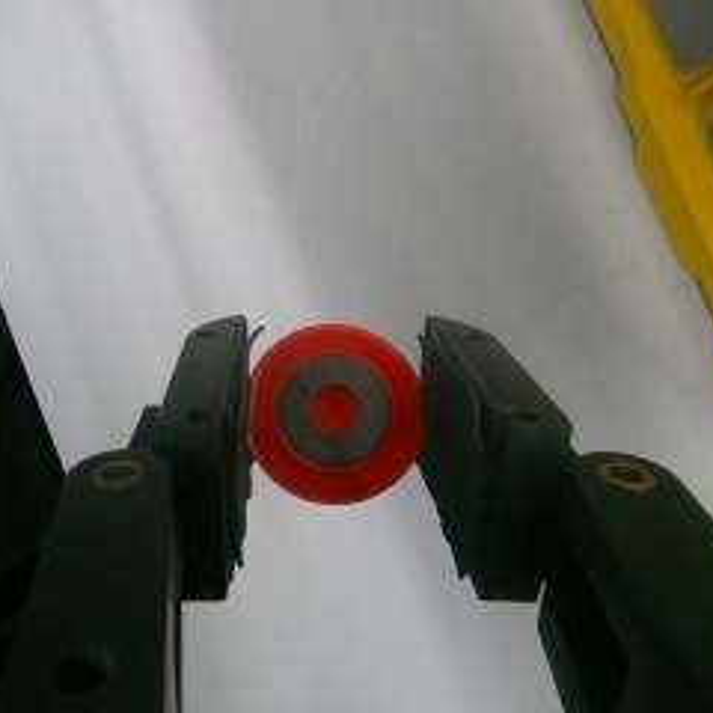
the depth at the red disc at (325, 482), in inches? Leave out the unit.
3.4
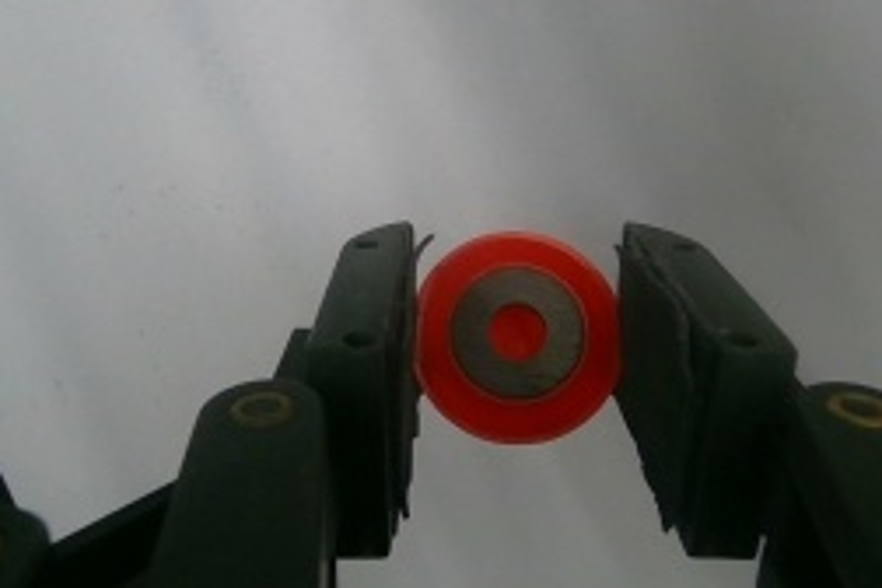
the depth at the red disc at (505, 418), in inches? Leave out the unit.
3.3
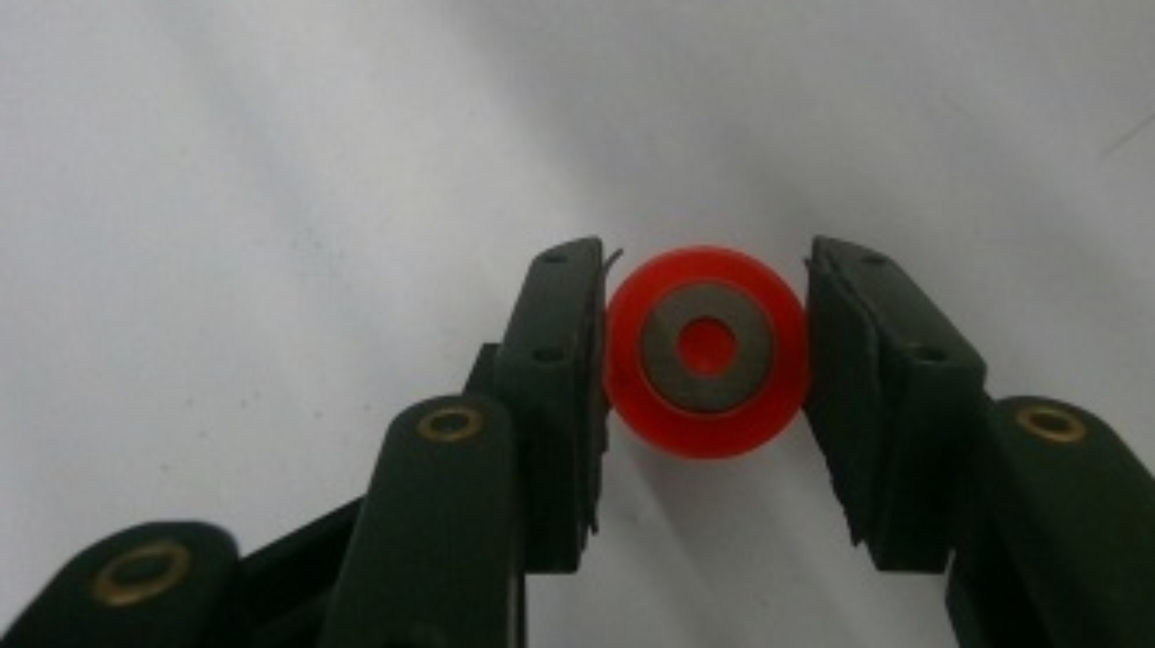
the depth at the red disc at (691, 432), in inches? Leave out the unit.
3.4
